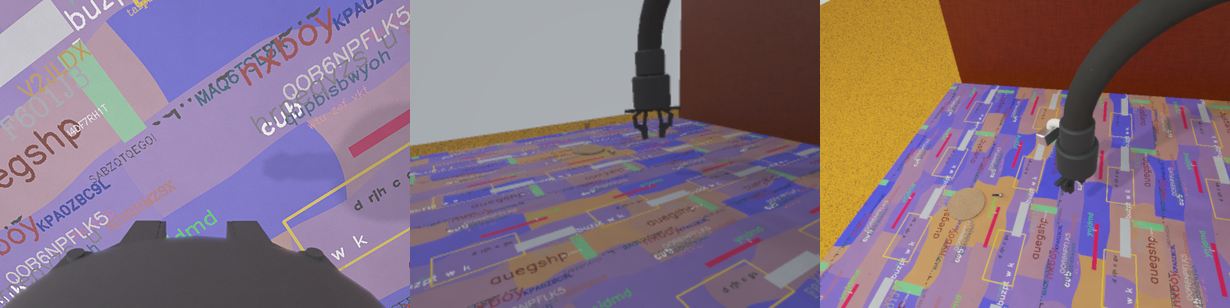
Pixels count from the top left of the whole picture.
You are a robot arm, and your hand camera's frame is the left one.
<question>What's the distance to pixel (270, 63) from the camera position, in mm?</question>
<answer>164 millimeters</answer>
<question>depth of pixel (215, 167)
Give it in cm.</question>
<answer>17.9 centimeters</answer>
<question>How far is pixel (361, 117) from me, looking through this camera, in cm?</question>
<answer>17.6 centimeters</answer>
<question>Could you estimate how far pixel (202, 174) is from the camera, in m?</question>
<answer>0.180 meters</answer>
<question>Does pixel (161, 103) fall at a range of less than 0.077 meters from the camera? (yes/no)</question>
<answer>No</answer>
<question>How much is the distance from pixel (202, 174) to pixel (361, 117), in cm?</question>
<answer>10.2 centimeters</answer>
